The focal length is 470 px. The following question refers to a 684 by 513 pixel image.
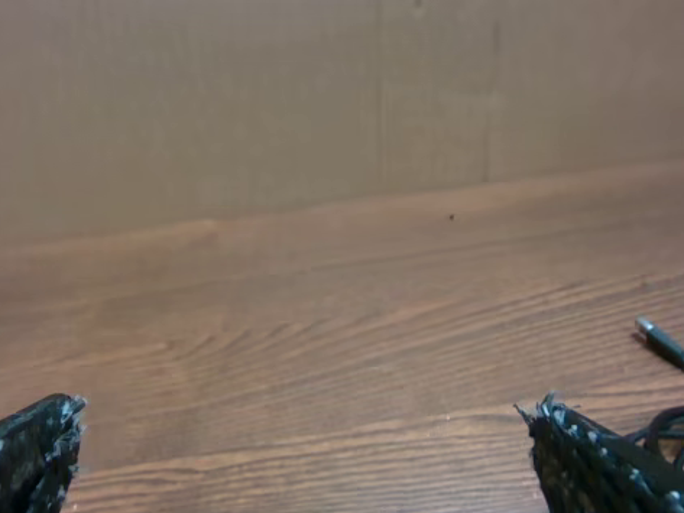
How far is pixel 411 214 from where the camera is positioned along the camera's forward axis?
1.917 ft

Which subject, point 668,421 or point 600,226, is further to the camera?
point 600,226

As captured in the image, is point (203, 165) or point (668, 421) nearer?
point (668, 421)

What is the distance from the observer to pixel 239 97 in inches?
22.02

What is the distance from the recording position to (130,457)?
292 millimetres

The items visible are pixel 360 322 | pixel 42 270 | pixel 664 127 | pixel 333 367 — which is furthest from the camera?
pixel 664 127

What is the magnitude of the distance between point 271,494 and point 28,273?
42.3 cm

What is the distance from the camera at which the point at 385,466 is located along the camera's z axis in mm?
280

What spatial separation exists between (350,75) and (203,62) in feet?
0.573

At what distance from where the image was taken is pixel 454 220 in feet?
1.850

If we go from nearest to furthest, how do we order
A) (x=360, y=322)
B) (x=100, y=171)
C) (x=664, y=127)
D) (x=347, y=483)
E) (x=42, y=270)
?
(x=347, y=483) < (x=360, y=322) < (x=42, y=270) < (x=100, y=171) < (x=664, y=127)

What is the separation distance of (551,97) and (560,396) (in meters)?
0.444

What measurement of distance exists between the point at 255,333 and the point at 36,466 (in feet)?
1.059

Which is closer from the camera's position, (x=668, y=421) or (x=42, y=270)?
(x=668, y=421)

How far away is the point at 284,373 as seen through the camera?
35.2cm

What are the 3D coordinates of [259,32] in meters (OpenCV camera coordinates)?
(-0.095, -0.256, 0.532)

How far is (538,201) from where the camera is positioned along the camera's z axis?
593 millimetres

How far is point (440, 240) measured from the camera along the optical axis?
0.523 meters

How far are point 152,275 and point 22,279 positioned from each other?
155 mm

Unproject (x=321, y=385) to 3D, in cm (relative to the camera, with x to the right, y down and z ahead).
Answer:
(-1.5, 9.3, 34.0)

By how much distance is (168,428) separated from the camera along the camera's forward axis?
311 mm

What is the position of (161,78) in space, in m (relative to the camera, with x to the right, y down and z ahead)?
(-0.212, -0.208, 0.535)

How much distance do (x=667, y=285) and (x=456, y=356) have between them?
0.699 ft
